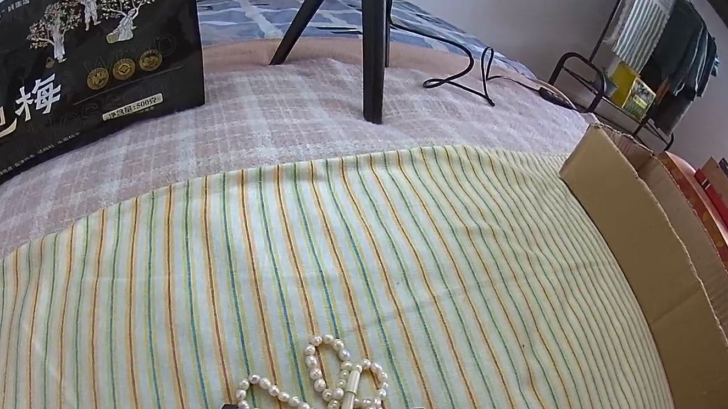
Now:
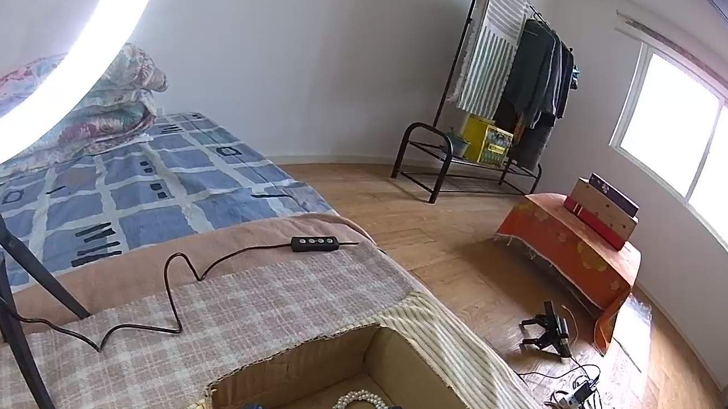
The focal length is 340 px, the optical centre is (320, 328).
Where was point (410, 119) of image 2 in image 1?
[566, 48]
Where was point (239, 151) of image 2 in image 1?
[439, 22]
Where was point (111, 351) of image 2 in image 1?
[438, 93]
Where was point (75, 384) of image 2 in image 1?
[409, 101]
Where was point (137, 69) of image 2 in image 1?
out of view
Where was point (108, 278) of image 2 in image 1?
[397, 52]
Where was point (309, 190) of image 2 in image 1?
[522, 66]
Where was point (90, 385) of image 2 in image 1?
[429, 106]
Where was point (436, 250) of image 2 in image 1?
hidden
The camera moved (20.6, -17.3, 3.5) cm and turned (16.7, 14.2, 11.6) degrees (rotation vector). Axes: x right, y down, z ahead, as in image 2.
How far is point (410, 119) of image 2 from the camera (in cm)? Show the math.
In image 1: (566, 48)
Lens distortion: too large to triangulate
Estimated depth ≈ 177.9 cm
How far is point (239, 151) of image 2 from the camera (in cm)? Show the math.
In image 1: (439, 22)
Lens distortion: too large to triangulate
Estimated depth ≈ 80.1 cm
